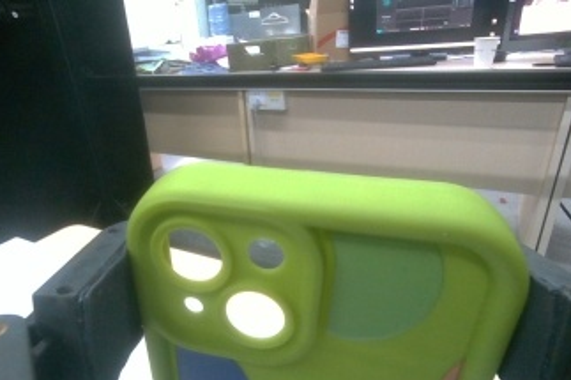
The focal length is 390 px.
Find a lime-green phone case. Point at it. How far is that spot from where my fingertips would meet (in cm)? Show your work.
Where the fingertips would meet: at (291, 234), depth ≈ 11.2 cm
Lime-green phone case: at (343, 322), depth ≈ 7.8 cm
Ahead = object depth - fingertip depth = 7.8 - 11.2 = -3.4 cm
Right of the fingertips ≈ 0.8 cm
Down from the fingertips ≈ 1.6 cm
Straight-line distance = √(ahead² + right² + down²) = √((-3.4)² + 0.8² + 1.6²) = 3.8 cm
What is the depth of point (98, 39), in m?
1.316
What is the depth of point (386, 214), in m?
0.067
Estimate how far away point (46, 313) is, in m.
0.066
